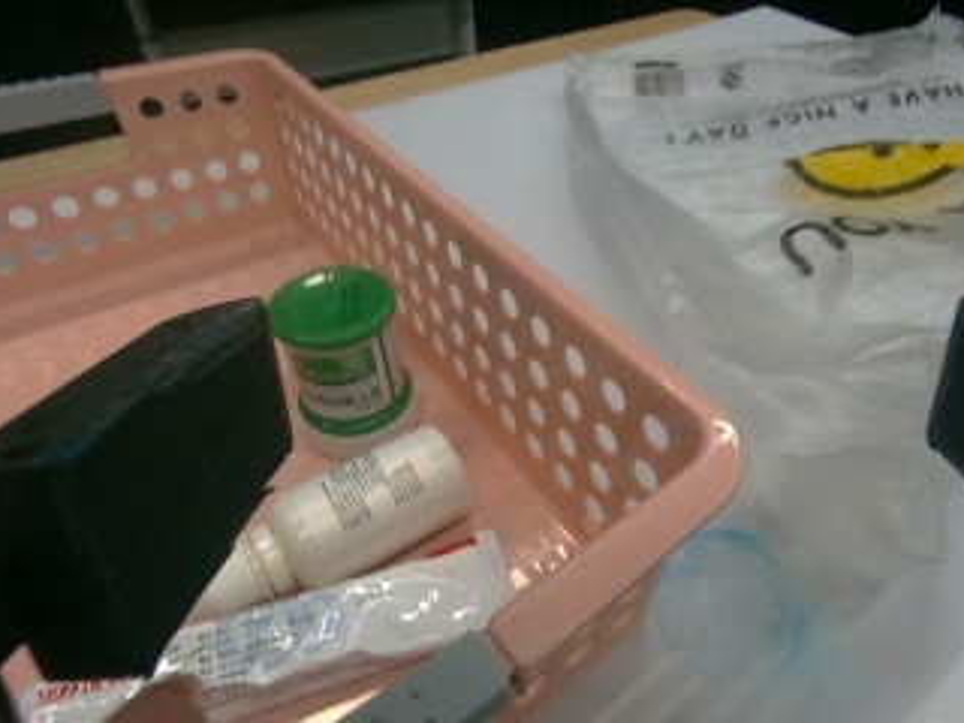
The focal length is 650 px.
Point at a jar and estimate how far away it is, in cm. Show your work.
Pixel: (335, 353)
Opposite edges: (293, 375), (399, 341)
Apparent size = sqrt((399 - 293)^2 + (375 - 341)^2) = 111 px
True size: about 3.5 cm
Depth = focal length * true size / apparent size = 650 * 3.5 / 111 = 20.5 cm
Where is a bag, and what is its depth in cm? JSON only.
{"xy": [902, 257], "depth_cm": 32.3}
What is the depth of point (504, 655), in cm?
10.1
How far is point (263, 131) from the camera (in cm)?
29.8
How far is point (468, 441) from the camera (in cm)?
23.3
